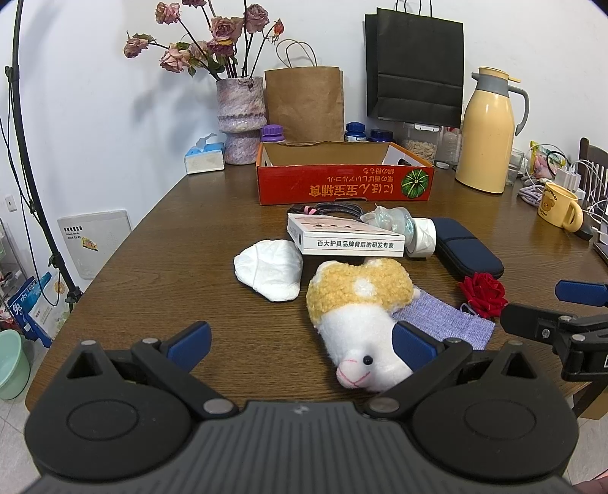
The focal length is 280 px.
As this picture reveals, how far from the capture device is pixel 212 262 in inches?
13.99

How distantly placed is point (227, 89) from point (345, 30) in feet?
1.283

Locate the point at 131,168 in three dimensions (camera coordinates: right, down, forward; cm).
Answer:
(-60.3, -30.1, 83.6)

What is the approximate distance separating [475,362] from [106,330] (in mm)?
325

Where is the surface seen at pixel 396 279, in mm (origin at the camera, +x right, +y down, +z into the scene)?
(85, 23, 244)

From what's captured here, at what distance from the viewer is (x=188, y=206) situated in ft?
1.683

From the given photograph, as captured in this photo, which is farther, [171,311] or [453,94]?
[453,94]

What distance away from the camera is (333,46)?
658mm

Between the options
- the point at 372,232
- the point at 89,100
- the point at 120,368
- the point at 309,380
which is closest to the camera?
the point at 120,368

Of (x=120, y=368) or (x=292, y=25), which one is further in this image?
(x=292, y=25)

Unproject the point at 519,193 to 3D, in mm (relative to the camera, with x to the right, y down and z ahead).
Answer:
(585, -160, 586)

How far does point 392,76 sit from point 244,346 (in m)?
0.722

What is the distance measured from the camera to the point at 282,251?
13.57 inches

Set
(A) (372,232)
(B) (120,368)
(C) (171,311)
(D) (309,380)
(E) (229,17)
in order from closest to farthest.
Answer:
(B) (120,368) < (D) (309,380) < (A) (372,232) < (C) (171,311) < (E) (229,17)

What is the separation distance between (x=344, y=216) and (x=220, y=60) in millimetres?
517

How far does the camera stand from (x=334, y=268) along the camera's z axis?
235 millimetres

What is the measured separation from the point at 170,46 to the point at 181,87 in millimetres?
249

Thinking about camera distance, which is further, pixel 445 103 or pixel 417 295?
pixel 445 103

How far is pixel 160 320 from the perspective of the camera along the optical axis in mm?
268

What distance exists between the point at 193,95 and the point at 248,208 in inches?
20.59

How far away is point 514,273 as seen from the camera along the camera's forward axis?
0.319 meters

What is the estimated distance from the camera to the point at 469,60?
2.116 ft

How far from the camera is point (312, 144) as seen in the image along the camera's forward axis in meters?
0.660
